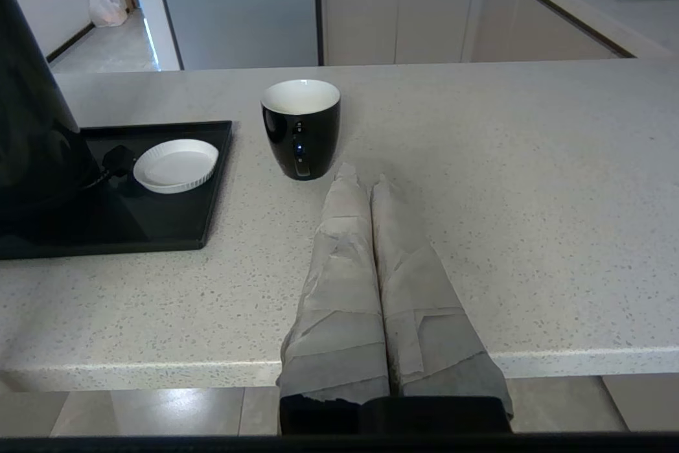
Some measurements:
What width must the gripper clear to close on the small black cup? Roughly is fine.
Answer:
Approx. 8 centimetres
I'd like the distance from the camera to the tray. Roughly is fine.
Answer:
Approx. 45 centimetres
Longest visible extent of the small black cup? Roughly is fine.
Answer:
Approx. 12 centimetres
